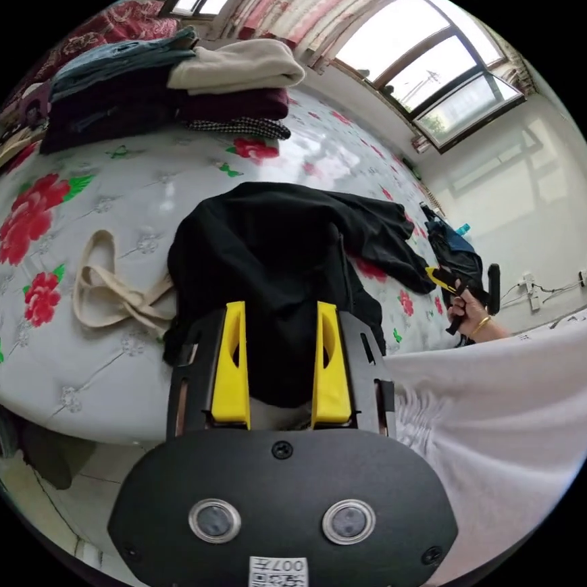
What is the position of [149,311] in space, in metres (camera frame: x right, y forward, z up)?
(-0.172, 0.187, -0.020)

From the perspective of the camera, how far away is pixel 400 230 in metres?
0.61

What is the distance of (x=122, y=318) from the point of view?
164 mm

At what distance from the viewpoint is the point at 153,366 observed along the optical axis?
0.562 feet

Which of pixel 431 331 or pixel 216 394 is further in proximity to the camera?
pixel 431 331

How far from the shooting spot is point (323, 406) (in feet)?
0.20

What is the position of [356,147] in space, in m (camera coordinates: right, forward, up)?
(0.369, 0.875, 0.837)

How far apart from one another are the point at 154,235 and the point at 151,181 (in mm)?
124

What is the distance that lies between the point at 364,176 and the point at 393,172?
2.216 feet

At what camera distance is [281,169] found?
423mm

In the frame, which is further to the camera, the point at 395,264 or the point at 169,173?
the point at 395,264

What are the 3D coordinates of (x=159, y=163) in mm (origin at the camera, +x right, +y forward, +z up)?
(-255, 259, 256)

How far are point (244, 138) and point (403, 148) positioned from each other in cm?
227.9

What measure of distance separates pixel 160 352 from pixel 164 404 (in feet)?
0.20

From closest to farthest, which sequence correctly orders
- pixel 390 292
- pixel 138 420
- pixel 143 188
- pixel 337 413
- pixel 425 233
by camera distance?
pixel 337 413 < pixel 138 420 < pixel 143 188 < pixel 390 292 < pixel 425 233

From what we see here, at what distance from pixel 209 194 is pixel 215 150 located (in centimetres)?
15.6

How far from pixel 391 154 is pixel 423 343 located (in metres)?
1.95

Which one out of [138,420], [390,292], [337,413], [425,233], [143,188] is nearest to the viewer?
[337,413]

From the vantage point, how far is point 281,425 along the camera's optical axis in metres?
0.23

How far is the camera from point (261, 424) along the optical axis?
0.704 ft

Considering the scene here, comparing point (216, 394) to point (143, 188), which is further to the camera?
point (143, 188)

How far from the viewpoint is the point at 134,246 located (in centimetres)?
20.4

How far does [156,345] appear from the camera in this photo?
0.596ft
